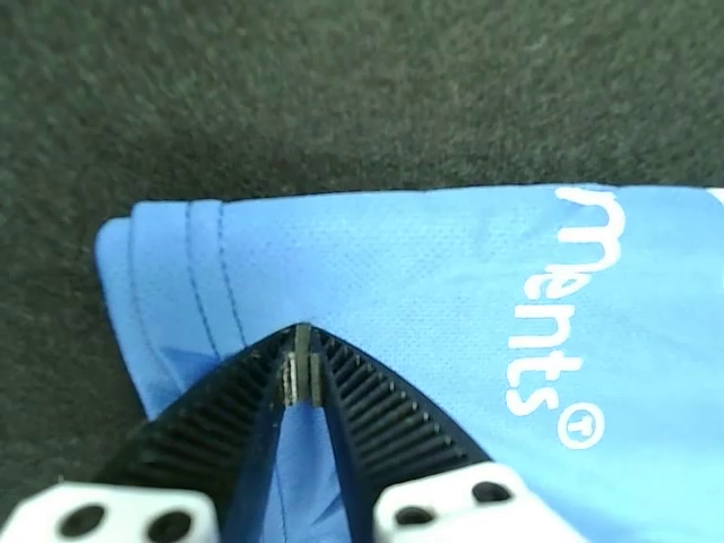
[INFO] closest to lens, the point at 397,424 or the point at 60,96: the point at 397,424
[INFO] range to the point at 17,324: 5 in
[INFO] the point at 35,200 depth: 5 in
